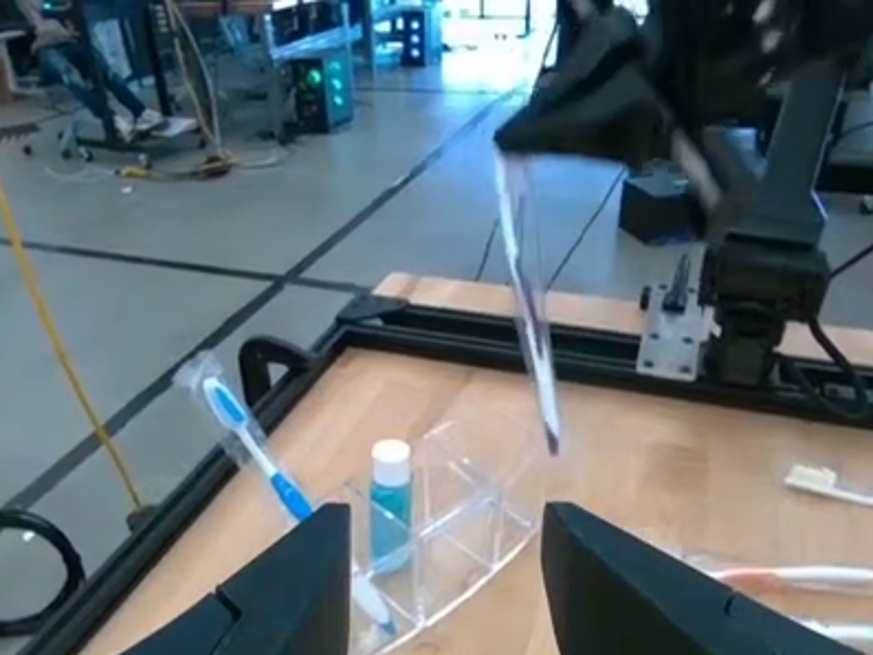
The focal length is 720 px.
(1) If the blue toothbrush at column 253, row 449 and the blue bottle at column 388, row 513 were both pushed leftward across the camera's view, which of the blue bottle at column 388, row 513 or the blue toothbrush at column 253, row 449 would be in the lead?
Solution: the blue toothbrush
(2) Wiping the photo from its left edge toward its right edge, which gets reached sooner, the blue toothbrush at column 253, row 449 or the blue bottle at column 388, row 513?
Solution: the blue toothbrush
